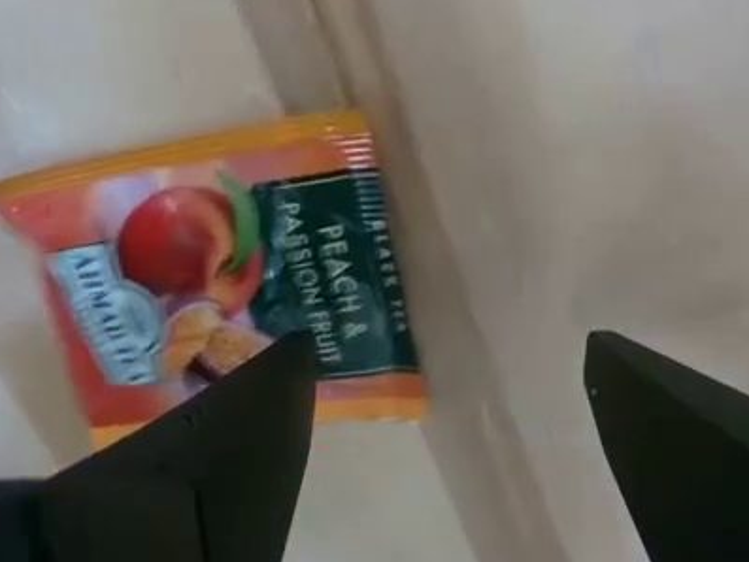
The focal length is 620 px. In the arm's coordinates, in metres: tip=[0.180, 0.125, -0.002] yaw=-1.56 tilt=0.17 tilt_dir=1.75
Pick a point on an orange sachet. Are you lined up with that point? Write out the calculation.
Orange sachet: at (217, 266)
Going straight down, the gripper lands at: (456, 324)
Offset right in the image ≈ -0.045 m
Offset up in the image ≈ 0.011 m
Image right, in the arm's axes = (cos(yaw), sin(yaw)) = (cos(-1.56), sin(-1.56)) = (0.011, -1.000)
Image up, in the arm's axes = (-sin(yaw), cos(yaw)) = (1.000, 0.011)
Move = offset right × image right + offset up × image up = -0.045 × (0.011, -1.000) + 0.011 × (1.000, 0.011) = (0.011, 0.045) m
Target = tip + move = (0.180, 0.125) + (0.011, 0.045) = (0.191, 0.170) m
Distance to move = √(0.011² + 0.045²) = 0.046 m
Lined up (within 0.02 m)? 0.046 ≥ 0.02, so no
